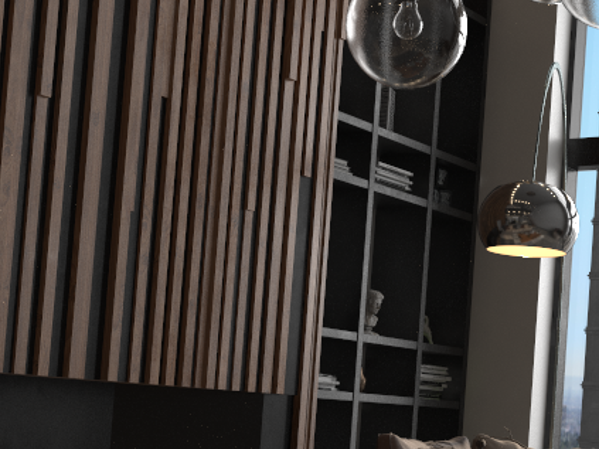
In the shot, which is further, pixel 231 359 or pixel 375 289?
pixel 375 289

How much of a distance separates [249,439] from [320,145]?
1.33 metres

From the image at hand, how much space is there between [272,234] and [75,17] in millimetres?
1251

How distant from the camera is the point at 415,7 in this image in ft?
7.78

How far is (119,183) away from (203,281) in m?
0.55

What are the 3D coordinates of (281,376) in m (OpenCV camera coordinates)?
(-0.08, 0.65, 5.31)

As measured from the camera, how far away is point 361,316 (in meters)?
6.03

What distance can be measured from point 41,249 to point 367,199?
206cm

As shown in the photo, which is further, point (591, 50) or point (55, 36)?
point (591, 50)

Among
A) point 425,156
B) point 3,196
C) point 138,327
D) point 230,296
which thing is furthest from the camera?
point 425,156

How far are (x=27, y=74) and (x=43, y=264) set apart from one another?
25.2 inches

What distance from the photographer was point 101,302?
463 cm

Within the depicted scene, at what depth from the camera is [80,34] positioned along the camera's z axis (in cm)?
462

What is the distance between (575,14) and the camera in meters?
2.54

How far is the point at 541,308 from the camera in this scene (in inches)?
258

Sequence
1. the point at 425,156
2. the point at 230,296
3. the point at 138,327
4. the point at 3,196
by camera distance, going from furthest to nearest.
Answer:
the point at 425,156 → the point at 230,296 → the point at 138,327 → the point at 3,196

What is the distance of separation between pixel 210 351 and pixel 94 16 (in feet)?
4.37

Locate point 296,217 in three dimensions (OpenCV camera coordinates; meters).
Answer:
(-0.01, -0.03, 5.43)

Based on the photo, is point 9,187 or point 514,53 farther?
point 514,53

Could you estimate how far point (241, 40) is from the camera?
5248mm

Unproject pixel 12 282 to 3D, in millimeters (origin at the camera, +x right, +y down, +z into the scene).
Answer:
(-957, 204, 4344)

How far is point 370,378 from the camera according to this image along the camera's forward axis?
21.5 ft

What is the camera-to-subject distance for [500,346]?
261 inches
